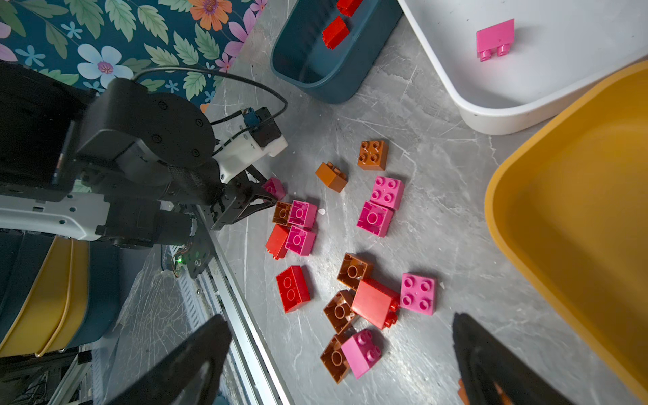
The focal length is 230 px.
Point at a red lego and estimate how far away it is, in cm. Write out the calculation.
Location: (293, 289)
Endpoints: (279, 291), (306, 284)
Apparent size = √((306 - 279)² + (291 - 284)²) = 28 px
True size ≈ 3.9 cm
Depth = focal length · true size / apparent size = 230 · 3.9 / 28 = 32.0 cm
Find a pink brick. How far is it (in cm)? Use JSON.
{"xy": [417, 287], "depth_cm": 22.8}
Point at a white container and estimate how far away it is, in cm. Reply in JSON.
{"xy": [579, 39], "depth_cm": 21.8}
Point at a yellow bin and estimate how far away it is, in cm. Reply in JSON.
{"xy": [568, 191], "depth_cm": 19.8}
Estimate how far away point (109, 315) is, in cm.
58.1
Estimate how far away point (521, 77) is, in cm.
23.8
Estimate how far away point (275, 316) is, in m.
0.33
